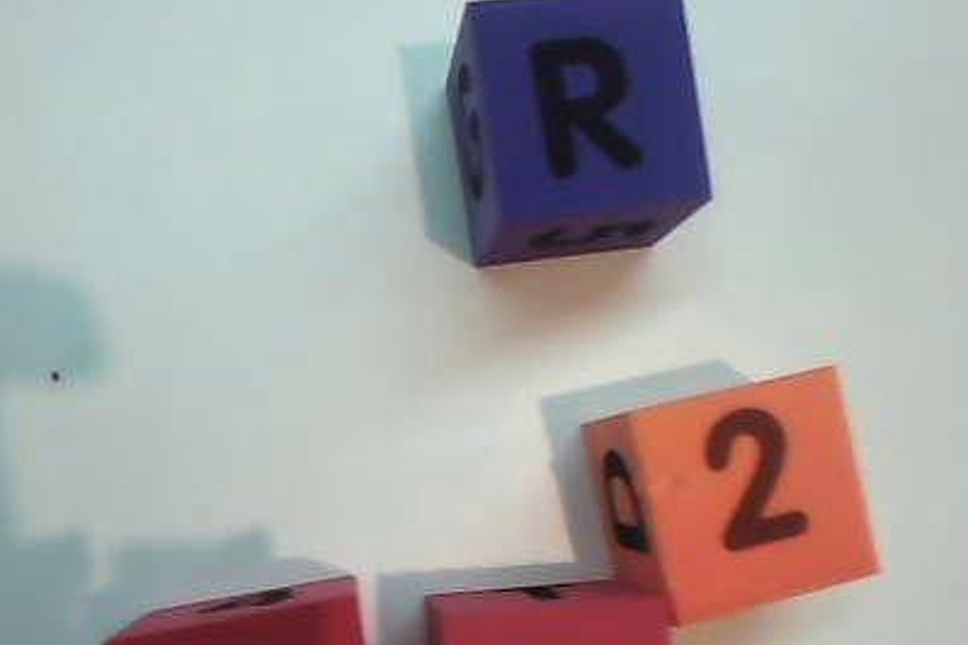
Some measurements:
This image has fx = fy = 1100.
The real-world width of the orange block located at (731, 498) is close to 6 cm.
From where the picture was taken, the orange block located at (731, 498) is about 25 cm away.
